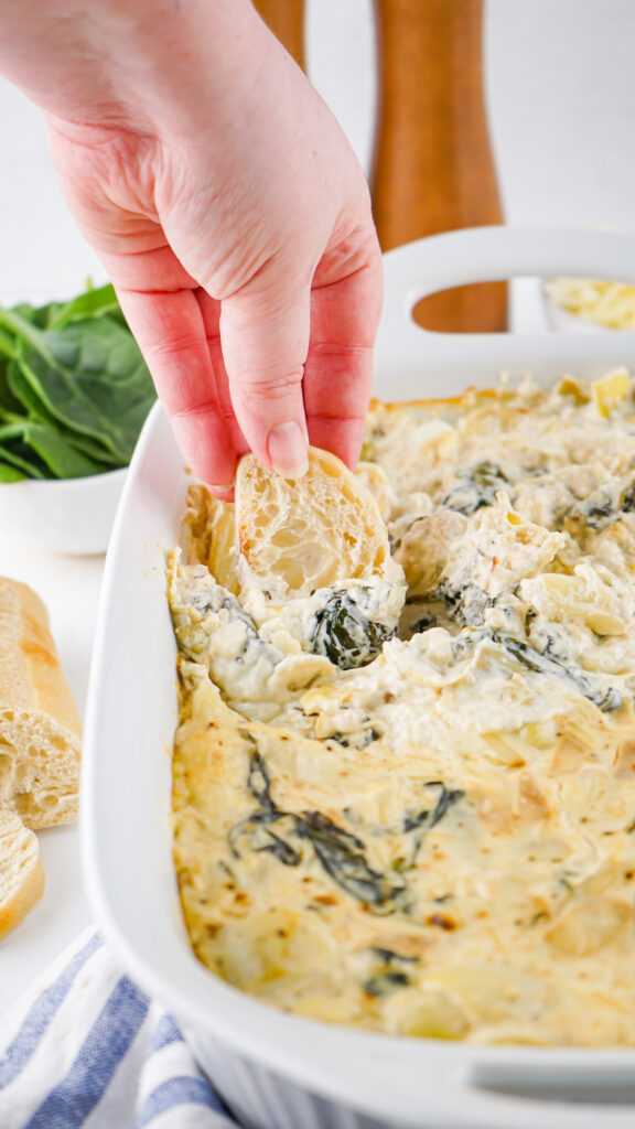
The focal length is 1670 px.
Query: How wide does the hand have to open to take the baguette located at (309, 527)? Round it.
Result: approximately 6 cm
Query: how far away is the green leaf located at (60, 453) from the camera in this shot
Round it.
Result: approximately 67 cm
